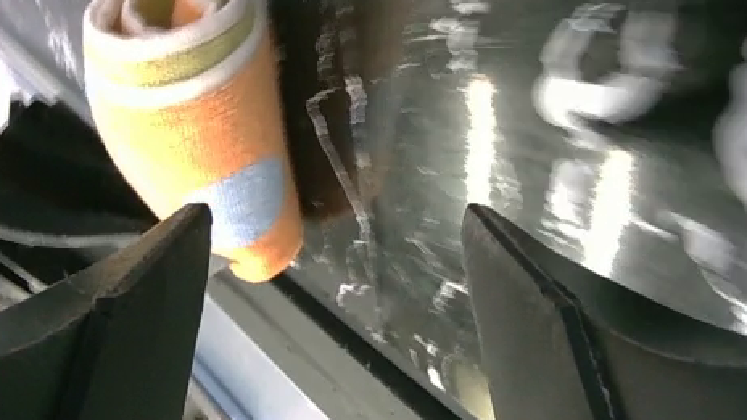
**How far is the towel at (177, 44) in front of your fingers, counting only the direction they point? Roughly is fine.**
54mm

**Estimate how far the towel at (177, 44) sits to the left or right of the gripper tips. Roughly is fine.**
45mm to the left

